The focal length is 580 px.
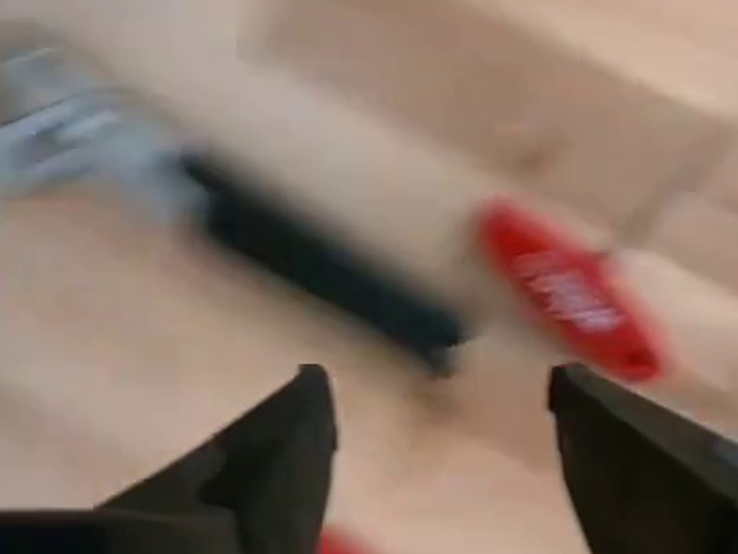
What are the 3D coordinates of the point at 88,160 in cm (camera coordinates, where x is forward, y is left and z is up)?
(19.8, 9.4, 3.9)

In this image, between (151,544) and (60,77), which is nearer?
(151,544)

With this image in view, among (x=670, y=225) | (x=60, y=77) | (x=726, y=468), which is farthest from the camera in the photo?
(x=60, y=77)

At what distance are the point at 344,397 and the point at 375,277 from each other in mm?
48

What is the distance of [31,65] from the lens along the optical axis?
0.204m

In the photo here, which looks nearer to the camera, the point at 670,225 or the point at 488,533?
the point at 670,225

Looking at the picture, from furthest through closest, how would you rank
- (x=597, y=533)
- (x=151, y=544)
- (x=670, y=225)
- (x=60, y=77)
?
1. (x=60, y=77)
2. (x=670, y=225)
3. (x=597, y=533)
4. (x=151, y=544)

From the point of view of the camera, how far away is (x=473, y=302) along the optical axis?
19.9 centimetres

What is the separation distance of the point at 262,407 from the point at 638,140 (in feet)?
0.493

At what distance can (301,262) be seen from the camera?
0.203 m

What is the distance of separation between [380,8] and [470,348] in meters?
0.116

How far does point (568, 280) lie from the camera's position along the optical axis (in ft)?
0.623

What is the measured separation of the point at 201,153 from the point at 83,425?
12.3 centimetres

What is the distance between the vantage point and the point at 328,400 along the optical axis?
0.094 metres

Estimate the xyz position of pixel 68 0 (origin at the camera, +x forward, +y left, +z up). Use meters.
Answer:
(0.197, 0.100, 0.092)

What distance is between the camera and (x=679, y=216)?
18.1 cm

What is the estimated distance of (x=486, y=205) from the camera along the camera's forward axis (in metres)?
0.191

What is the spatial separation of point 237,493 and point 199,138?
163mm

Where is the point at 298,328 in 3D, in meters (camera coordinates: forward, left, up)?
(0.212, 0.026, -0.019)

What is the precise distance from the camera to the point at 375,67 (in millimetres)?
186

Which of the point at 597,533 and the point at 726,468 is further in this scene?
the point at 597,533

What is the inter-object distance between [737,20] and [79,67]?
210 millimetres

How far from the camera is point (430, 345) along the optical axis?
0.668ft
